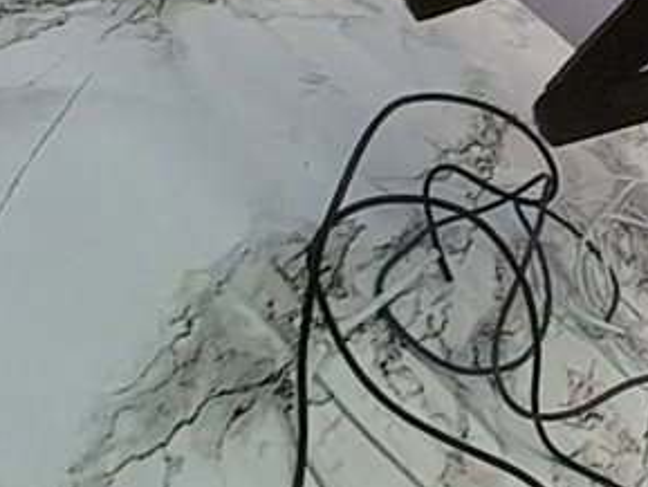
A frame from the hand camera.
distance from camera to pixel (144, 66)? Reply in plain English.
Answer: 8.6 inches or so.
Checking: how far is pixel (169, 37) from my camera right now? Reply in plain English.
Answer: Estimated at 9.2 inches.
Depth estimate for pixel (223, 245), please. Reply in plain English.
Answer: Its depth is about 7.2 inches.
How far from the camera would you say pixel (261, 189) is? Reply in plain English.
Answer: The depth is 8.0 inches.
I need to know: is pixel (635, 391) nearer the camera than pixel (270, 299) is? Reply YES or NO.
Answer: NO
